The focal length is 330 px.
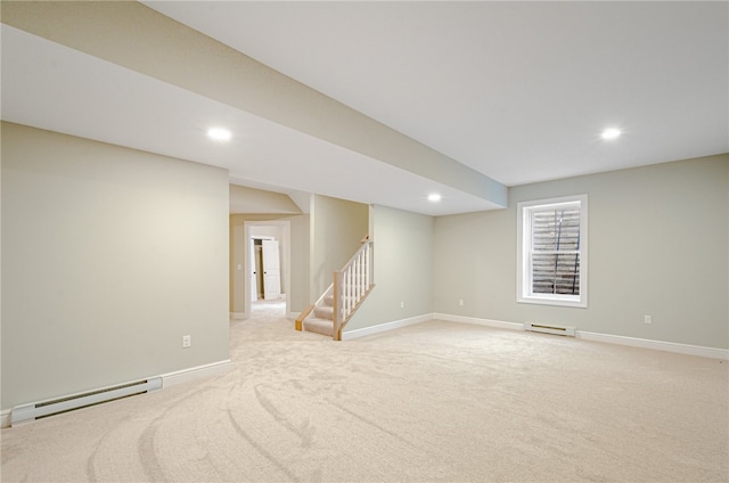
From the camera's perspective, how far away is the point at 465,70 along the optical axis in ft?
7.48

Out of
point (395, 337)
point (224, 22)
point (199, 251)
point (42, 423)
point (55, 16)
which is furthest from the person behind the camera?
point (395, 337)

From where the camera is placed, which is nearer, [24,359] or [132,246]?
[24,359]

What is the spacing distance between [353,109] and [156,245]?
7.13 ft

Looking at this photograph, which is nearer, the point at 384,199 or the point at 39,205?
the point at 39,205

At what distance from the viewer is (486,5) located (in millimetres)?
1690

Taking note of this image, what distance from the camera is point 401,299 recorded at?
6.03m

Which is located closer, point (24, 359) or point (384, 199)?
point (24, 359)

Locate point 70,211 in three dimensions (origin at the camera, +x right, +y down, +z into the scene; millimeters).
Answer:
(-2305, -236, 2600)

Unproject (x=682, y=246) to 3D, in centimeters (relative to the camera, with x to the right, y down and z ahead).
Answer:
(412, 7, 429)

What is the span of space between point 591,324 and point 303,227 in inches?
207

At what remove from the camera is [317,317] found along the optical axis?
5773 millimetres

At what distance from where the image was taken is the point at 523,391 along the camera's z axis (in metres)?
3.01

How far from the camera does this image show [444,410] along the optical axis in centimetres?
261

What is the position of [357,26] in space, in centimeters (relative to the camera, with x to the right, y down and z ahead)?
(-4, -120, 185)

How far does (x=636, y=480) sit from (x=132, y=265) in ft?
12.5

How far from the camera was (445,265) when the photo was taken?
21.9ft

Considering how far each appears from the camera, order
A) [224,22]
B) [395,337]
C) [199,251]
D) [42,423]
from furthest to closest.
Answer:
1. [395,337]
2. [199,251]
3. [42,423]
4. [224,22]

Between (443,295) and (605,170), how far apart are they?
3408 mm

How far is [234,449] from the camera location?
2055mm

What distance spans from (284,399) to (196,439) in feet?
2.45

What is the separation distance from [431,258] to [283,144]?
468 cm

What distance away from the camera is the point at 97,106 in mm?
2092
